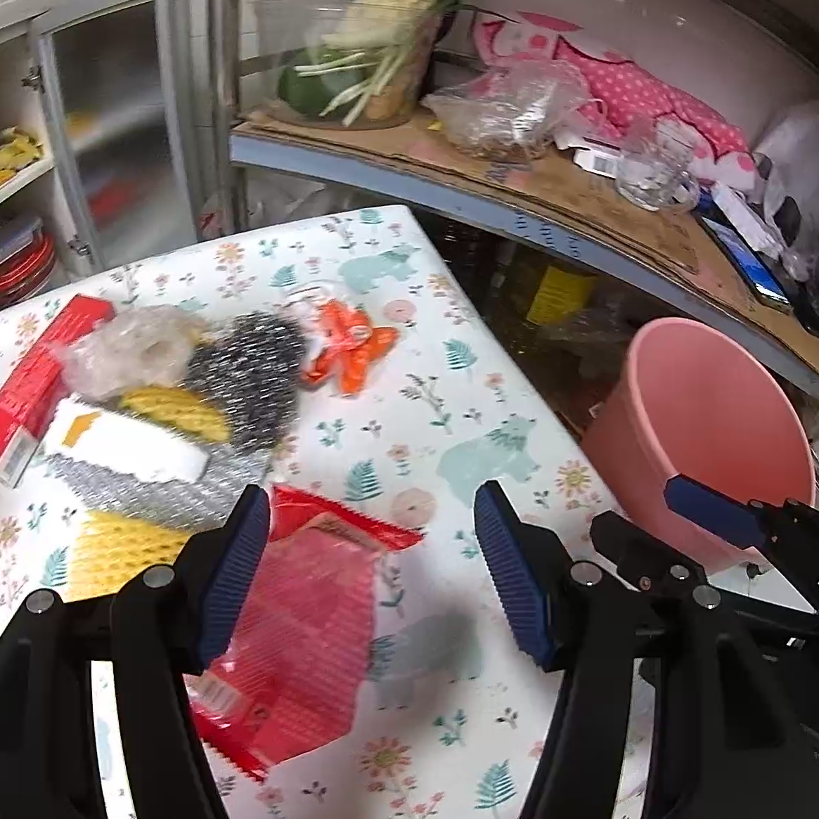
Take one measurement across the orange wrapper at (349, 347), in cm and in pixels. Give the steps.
Actual size ≈ 4.7 cm
Endpoints: (338, 389), (361, 309)
Size in the image = √((361 - 338)² + (389 - 309)²) = 83 px
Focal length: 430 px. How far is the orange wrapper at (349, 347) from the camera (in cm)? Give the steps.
Distance from the camera = focal length × actual size / size in the image = 430 × 4.7 / 83 = 24.3 cm
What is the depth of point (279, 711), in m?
0.136
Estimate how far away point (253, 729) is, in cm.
12.1
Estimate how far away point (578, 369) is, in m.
0.683
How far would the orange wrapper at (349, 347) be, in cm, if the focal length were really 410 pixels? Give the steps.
Distance from the camera = focal length × actual size / size in the image = 410 × 4.7 / 83 = 23.2 cm
